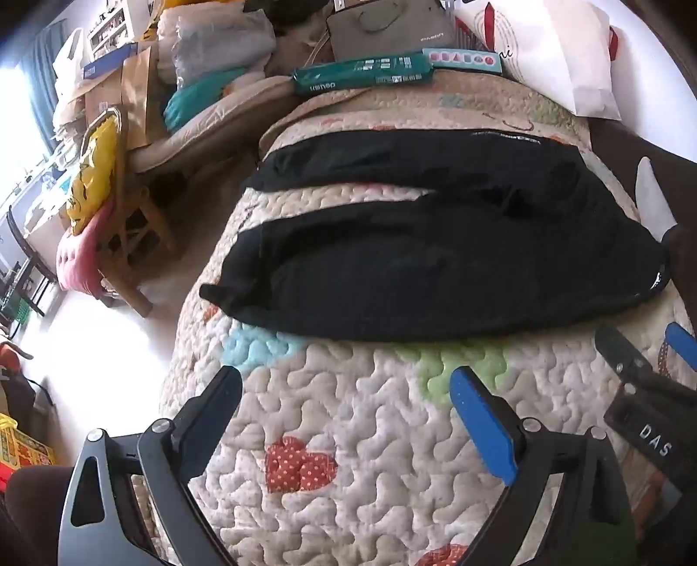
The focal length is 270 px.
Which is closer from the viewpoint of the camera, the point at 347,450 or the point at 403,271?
the point at 347,450

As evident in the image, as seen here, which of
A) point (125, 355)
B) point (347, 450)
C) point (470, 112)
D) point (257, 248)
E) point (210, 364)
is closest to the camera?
point (347, 450)

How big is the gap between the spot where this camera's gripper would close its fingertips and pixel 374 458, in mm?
65

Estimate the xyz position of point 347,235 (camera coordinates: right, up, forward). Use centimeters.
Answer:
(0.1, 5.1, 24.0)

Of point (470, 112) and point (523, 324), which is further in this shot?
point (470, 112)

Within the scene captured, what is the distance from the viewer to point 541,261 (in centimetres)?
19.8

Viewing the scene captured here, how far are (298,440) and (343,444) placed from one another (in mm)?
28

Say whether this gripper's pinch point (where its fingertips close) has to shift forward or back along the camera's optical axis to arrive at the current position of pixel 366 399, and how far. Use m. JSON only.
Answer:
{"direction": "forward", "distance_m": 0.027}

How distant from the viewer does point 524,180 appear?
26.0 centimetres

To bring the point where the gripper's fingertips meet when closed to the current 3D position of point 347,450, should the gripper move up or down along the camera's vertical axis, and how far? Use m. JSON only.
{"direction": "down", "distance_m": 0.059}

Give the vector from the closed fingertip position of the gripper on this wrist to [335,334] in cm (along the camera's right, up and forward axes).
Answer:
(-0.7, 0.6, 4.8)

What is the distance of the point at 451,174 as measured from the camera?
261mm

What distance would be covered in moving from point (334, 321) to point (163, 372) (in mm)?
641

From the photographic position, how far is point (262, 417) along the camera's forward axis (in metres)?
0.157

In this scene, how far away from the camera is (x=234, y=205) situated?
0.979 m

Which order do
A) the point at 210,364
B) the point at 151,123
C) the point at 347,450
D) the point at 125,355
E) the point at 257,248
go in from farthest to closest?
the point at 125,355 > the point at 151,123 > the point at 257,248 > the point at 210,364 > the point at 347,450

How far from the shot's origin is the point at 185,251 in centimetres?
85.3

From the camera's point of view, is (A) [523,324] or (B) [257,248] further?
(B) [257,248]

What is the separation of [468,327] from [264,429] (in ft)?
0.485

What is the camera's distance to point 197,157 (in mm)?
547

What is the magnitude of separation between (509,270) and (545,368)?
0.090 metres

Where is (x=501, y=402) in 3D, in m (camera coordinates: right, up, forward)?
(0.055, -0.039, 0.078)

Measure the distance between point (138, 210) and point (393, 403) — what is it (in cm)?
94.0

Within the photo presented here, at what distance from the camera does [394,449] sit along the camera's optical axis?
13.6cm

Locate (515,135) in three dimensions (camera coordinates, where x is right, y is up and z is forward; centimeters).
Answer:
(28.5, 26.4, 32.6)

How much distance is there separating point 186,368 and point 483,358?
23.7 cm

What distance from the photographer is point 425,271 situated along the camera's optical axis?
0.208m
